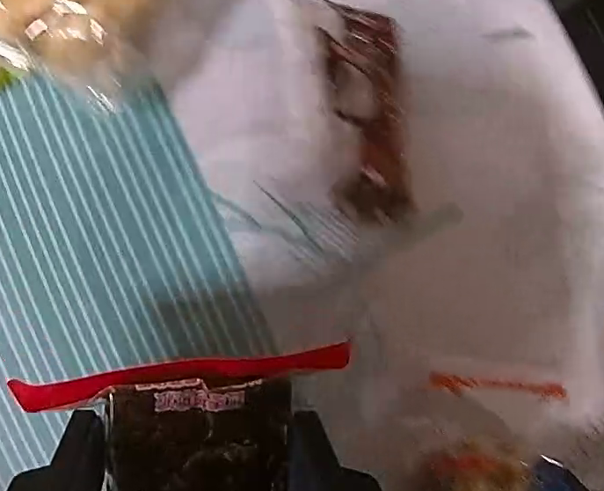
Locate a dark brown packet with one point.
371,109

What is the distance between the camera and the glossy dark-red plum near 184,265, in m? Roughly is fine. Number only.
Glossy dark-red plum not found.

